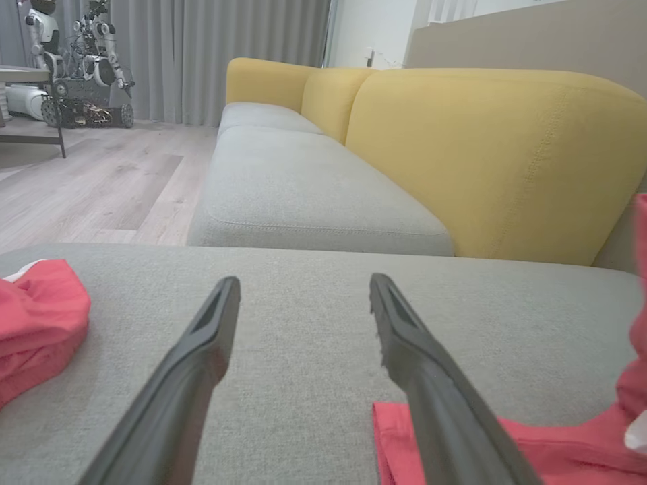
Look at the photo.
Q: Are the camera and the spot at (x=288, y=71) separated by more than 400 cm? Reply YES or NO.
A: NO
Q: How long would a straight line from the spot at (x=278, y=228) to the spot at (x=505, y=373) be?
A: 44.0 cm
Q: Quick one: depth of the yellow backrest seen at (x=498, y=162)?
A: 70.2 cm
